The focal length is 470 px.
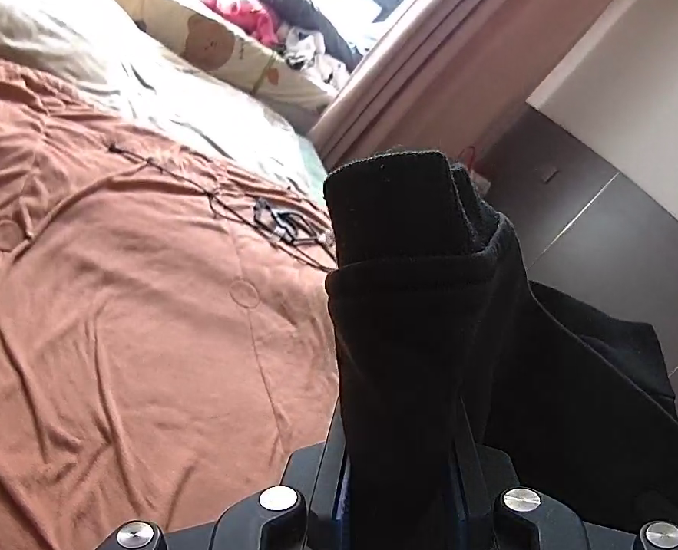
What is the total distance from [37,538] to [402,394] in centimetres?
37.7

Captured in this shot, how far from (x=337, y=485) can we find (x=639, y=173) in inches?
73.10

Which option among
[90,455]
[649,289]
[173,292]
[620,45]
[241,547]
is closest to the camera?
[241,547]

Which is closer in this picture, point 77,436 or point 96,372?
point 77,436

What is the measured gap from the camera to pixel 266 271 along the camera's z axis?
80.1 centimetres

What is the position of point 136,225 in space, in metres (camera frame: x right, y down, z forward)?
(-0.306, -0.074, 0.667)

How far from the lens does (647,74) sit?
1543mm

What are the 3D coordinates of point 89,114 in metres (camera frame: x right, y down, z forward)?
(-0.481, -0.302, 0.777)

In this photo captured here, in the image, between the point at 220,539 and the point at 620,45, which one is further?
the point at 620,45

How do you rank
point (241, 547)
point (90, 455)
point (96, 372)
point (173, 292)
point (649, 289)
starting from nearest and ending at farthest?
point (241, 547)
point (90, 455)
point (96, 372)
point (173, 292)
point (649, 289)

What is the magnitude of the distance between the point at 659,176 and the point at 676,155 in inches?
4.53

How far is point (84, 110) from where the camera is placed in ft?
2.569

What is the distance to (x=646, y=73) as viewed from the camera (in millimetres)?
1551

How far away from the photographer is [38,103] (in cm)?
68.8

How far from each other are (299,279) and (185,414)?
1.252 ft

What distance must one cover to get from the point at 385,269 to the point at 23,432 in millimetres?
426

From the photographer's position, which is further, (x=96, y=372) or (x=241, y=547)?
(x=96, y=372)

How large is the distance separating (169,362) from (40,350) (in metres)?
0.166

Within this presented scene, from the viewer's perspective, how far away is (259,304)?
740 millimetres

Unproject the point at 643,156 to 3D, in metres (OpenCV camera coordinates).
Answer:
(1.147, -0.464, 1.499)

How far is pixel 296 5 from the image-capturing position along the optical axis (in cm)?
163.0

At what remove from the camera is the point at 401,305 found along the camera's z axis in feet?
0.290

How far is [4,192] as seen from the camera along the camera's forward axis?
0.524 metres
